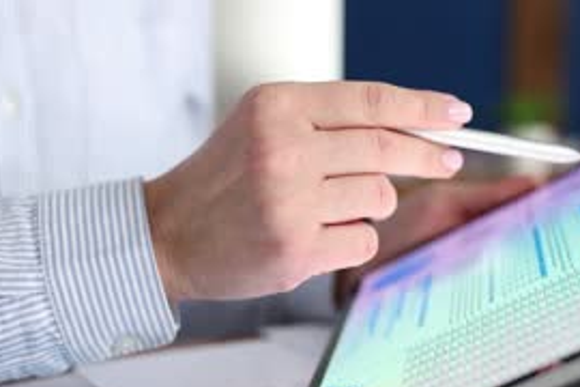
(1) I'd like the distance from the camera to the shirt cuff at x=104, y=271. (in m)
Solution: approximately 0.799 metres
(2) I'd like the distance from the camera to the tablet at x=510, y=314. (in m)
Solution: approximately 0.719 metres
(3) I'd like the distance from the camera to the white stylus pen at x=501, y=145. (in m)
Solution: approximately 0.752 metres
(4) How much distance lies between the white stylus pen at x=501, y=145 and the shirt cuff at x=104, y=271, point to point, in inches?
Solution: approximately 8.1 inches
